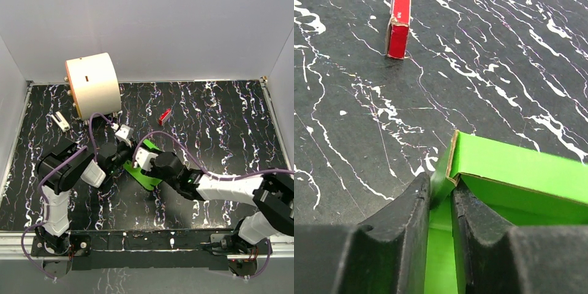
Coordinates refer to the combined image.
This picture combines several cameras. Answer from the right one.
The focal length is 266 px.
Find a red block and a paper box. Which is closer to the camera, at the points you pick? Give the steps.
Red block: at (398, 30), depth ≈ 22.0 cm
Paper box: at (557, 177), depth ≈ 11.7 cm
Compare the depths: 11.7 < 22.0
Closer: paper box
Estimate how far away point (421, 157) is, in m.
0.199
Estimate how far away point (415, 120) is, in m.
0.215
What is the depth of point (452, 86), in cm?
24.8
